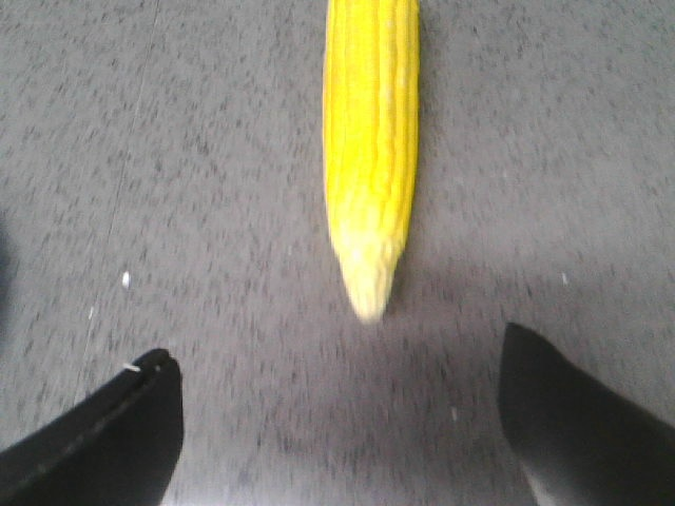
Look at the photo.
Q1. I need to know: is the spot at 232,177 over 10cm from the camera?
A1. yes

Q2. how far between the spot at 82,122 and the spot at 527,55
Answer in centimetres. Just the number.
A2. 26

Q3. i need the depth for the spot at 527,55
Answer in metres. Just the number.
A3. 0.31

